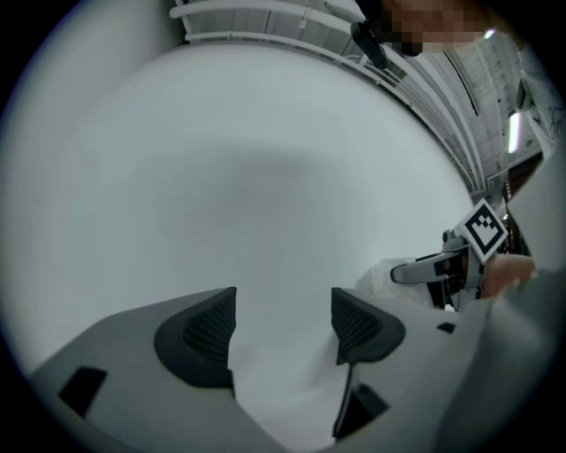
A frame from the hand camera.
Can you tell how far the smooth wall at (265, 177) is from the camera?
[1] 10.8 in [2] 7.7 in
[2] 7.7 in

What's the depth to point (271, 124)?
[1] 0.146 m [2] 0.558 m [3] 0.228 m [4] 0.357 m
[3] 0.228 m

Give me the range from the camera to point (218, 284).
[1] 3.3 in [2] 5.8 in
[2] 5.8 in

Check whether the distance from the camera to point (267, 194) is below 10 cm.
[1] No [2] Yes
[1] No

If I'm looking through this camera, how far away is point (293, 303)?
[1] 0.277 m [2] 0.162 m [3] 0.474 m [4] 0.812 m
[2] 0.162 m

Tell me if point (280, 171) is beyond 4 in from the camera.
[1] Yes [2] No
[1] Yes

